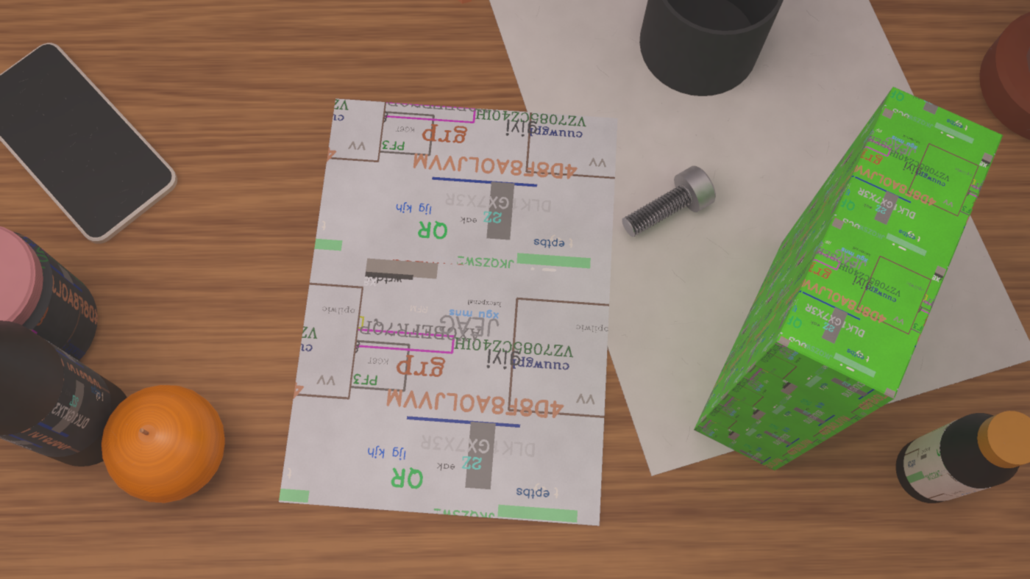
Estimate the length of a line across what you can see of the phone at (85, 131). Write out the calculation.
Real size ≈ 7.6 cm
Edges: (33, 178), (114, 107)
Size in pixels = sqrt((114 - 33)^2 + (178 - 107)^2) = 108 px
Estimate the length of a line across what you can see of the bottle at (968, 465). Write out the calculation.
Real size ≈ 4.3 cm
Edges: (955, 421), (977, 491)
Size in pixels = sqrt((977 - 955)^2 + (491 - 421)^2) = 73 px
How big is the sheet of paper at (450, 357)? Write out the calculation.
Real size ≈ 29.6 cm
Edges: (439, 513), (468, 108)
Size in pixels = sqrt((468 - 439)^2 + (513 - 108)^2) = 406 px
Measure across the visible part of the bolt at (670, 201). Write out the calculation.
Real size ≈ 6.9 cm
Edges: (624, 228), (710, 179)
Size in pixels = sqrt((710 - 624)^2 + (228 - 179)^2) = 99 px
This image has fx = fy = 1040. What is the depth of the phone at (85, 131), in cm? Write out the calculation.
Distance = focal length * real size / size in pixels = 1040 * 7.6 / 108 = 73.2 cm
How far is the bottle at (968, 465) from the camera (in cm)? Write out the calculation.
Distance = focal length * real size / size in pixels = 1040 * 4.3 / 73 = 61.3 cm
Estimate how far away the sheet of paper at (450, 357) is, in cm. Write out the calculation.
Distance = focal length * real size / size in pixels = 1040 * 29.6 / 406 = 75.8 cm
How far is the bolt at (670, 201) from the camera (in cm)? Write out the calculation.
Distance = focal length * real size / size in pixels = 1040 * 6.9 / 99 = 72.5 cm
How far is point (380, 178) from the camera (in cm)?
75.6
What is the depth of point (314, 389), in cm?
70.7
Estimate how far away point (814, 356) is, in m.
0.486
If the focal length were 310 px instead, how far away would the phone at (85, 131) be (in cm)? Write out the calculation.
Distance = focal length * real size / size in pixels = 310 * 7.6 / 108 = 21.8 cm
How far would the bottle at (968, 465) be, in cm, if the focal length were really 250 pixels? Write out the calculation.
Distance = focal length * real size / size in pixels = 250 * 4.3 / 73 = 14.7 cm
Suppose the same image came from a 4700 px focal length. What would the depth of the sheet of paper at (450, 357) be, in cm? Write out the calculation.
Distance = focal length * real size / size in pixels = 4700 * 29.6 / 406 = 342.7 cm
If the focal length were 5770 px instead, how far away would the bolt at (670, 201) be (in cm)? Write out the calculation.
Distance = focal length * real size / size in pixels = 5770 * 6.9 / 99 = 402.2 cm
